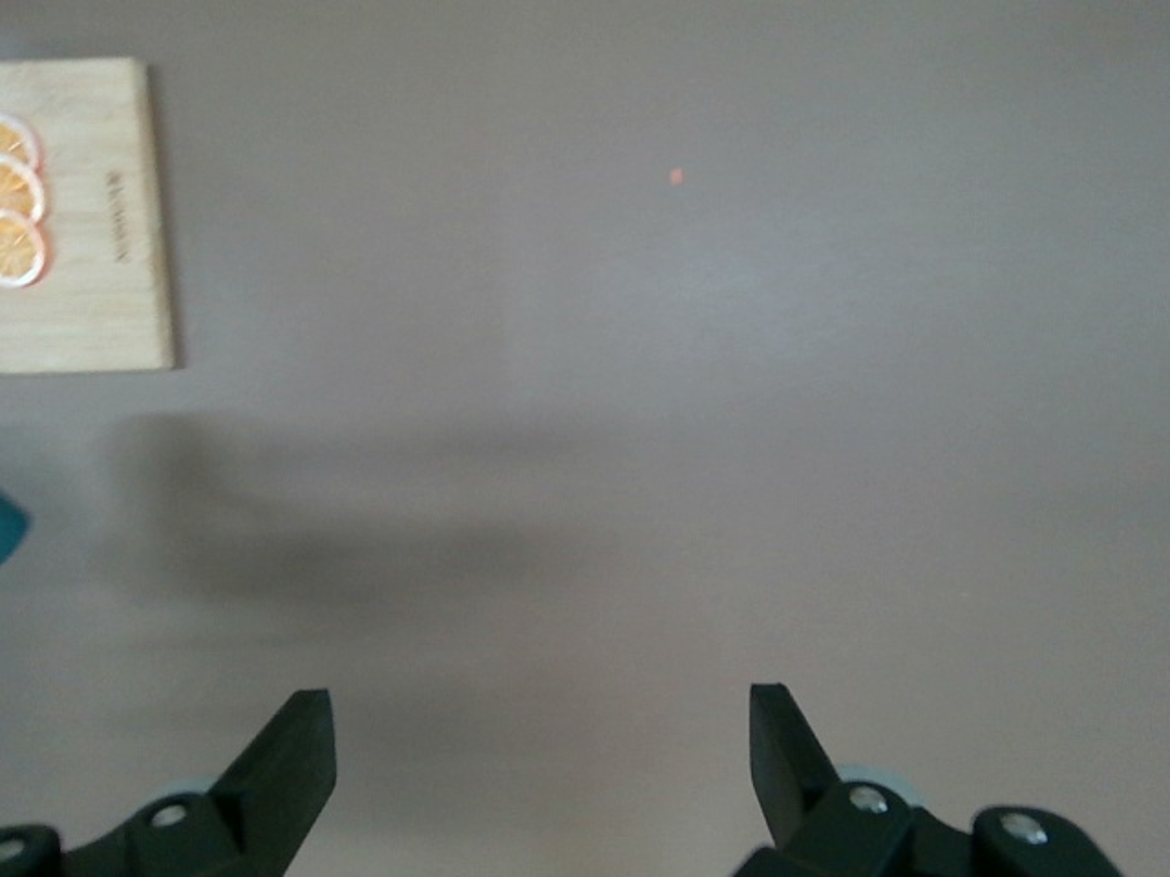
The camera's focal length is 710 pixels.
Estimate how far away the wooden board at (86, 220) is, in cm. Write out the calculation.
True span: about 23.6 cm
Edge pixels: (86, 61), (86, 369)
Apparent span = 369 - 61 = 308 px
Distance = focal length * true span / apparent span = 710 * 23.6 / 308 = 54.4 cm
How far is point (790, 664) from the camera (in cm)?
59.1
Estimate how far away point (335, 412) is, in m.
0.579
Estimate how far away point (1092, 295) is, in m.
0.547
